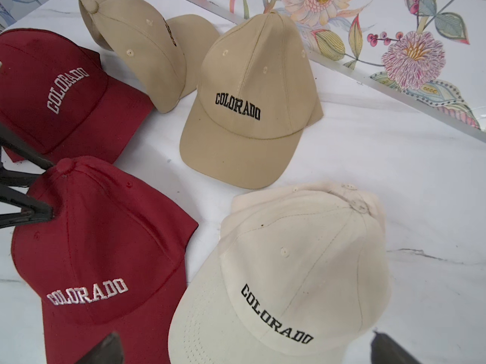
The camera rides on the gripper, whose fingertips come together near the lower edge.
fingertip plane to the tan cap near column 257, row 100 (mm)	304
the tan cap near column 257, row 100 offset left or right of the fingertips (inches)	right: 0.5
